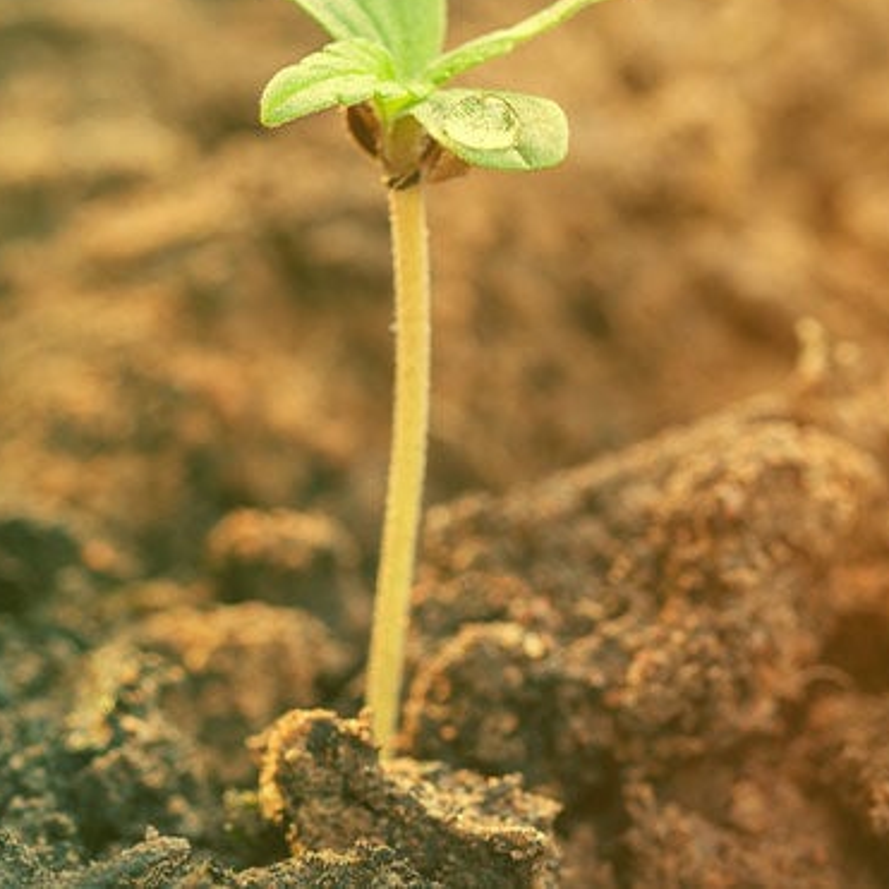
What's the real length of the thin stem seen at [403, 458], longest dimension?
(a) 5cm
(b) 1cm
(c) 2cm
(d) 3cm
d
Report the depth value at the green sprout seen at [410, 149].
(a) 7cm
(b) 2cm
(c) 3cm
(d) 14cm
d
